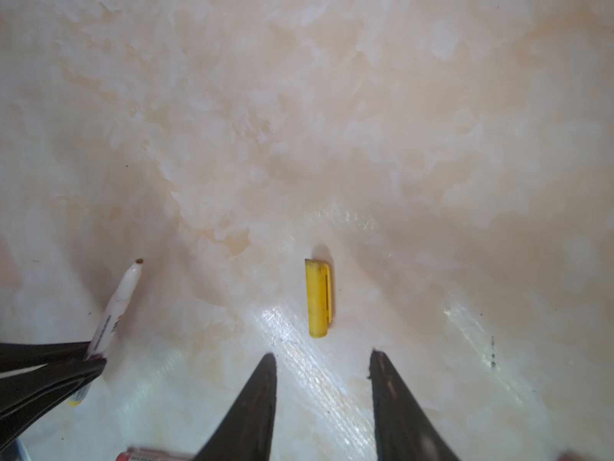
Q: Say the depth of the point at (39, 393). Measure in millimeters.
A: 157
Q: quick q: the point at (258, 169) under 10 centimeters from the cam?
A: No
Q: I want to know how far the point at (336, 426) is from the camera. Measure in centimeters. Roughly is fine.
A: 16
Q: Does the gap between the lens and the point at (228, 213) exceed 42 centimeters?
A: No
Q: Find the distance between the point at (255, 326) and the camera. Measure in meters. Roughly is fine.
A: 0.18
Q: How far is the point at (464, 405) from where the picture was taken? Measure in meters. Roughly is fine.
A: 0.14
